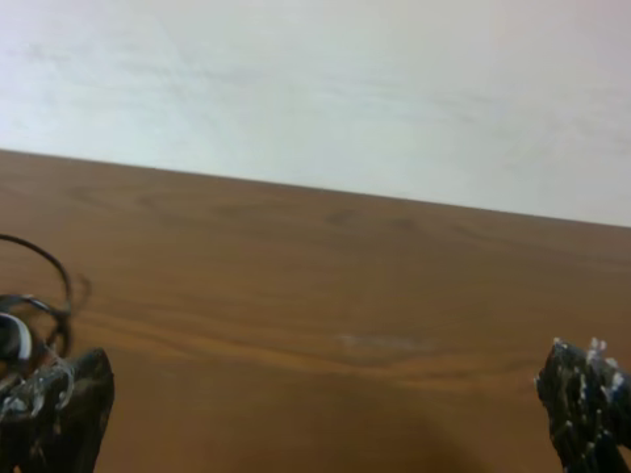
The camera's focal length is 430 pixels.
What is the distance between the camera and the spot at pixel [38, 145]? (in m) Answer: 0.621 meters
Check the photo: how much farther is the spot at pixel [431, 251] than the spot at pixel [422, 415]? (in m) Answer: 0.200 meters
How far from the camera would you say the spot at pixel [16, 342] is? (in m) Answer: 0.305 meters
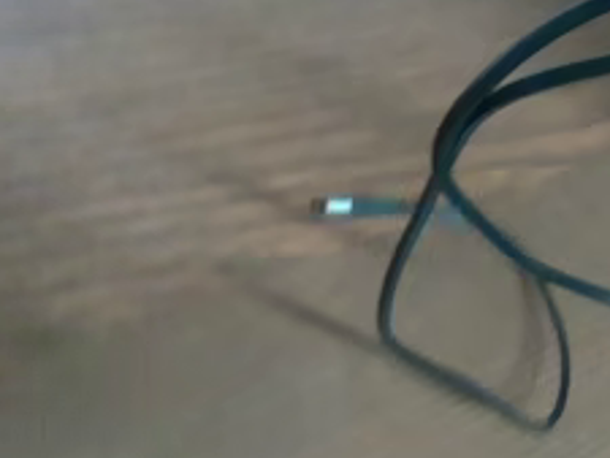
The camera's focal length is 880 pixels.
What is the distance between the camera and the spot at pixel [131, 386]? (in m) Answer: 0.361 meters
Check the photo: how much farther is the spot at pixel [294, 74] than the spot at pixel [204, 402]? (in m) Answer: 0.088 meters
How far from the camera would you say the spot at pixel [554, 96] is? (in m) Answer: 0.497 meters
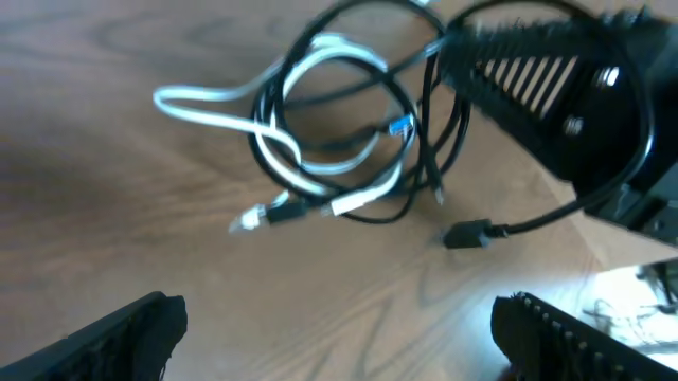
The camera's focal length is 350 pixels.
What is the distance between the camera and the spot at pixel [486, 71]? (in m) Answer: 0.152 meters
Check the photo: how much farther is the spot at pixel [565, 305] than the spot at pixel [127, 349]? (in m) Answer: 0.585 meters
How far from the camera would you say the spot at pixel [647, 173] is? (in m) Answer: 0.120 meters
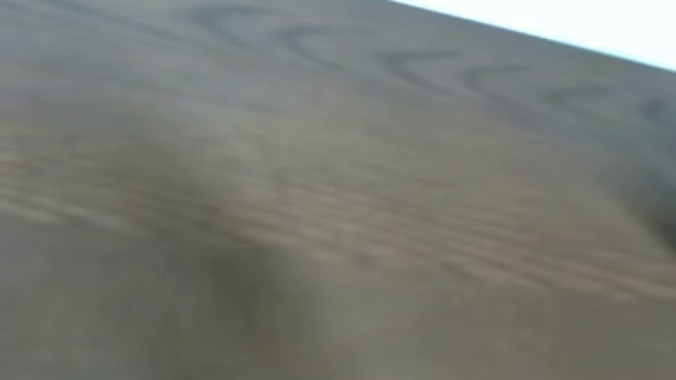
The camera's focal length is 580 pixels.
What is the distance between the camera and the spot at pixel [602, 41]? (in m) Answer: 0.721 meters
Check the photo: how much farther is the spot at pixel [660, 106] than the spot at pixel [48, 60]? (in m) Answer: 0.206 meters
How far from the camera would you say the spot at pixel [604, 36] is? (in m) Answer: 0.716 meters
